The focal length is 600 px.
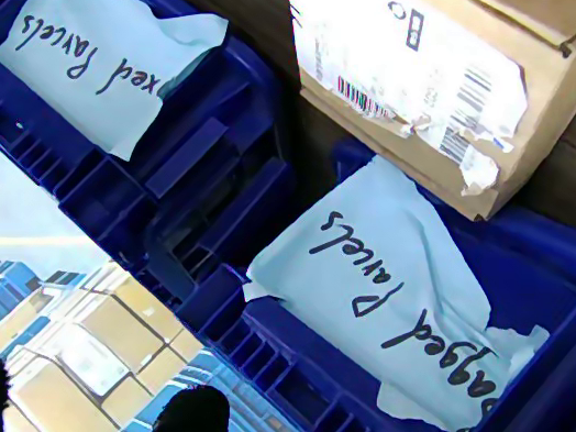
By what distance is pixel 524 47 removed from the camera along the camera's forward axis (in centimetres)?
16.2

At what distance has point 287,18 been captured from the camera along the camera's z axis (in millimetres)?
304

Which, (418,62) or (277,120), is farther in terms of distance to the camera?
(277,120)

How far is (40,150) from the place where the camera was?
1.108 ft

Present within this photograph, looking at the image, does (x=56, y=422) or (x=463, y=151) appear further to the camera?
(x=56, y=422)

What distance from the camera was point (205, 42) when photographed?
1.117 ft

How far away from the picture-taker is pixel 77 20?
37.6 cm

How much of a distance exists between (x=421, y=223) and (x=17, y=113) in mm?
234

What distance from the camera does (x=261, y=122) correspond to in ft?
1.150

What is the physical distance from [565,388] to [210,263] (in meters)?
0.188

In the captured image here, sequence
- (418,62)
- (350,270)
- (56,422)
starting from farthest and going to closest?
(56,422)
(350,270)
(418,62)

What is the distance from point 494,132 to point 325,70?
3.14 inches

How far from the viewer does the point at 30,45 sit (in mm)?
378

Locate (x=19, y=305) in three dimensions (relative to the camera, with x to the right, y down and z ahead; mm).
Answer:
(-281, 93, 616)

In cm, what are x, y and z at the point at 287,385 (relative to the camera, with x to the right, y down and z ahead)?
(0.0, 7.4, 25.7)

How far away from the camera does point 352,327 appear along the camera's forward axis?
10.59 inches

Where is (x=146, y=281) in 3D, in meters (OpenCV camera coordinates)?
(-0.085, 0.040, 0.358)

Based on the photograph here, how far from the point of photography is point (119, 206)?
12.64 inches

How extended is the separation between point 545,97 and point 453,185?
0.227 ft

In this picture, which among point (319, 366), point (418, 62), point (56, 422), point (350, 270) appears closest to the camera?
point (418, 62)

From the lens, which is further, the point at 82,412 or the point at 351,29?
the point at 82,412

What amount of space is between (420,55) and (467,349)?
0.117m

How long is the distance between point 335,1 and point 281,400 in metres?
0.157
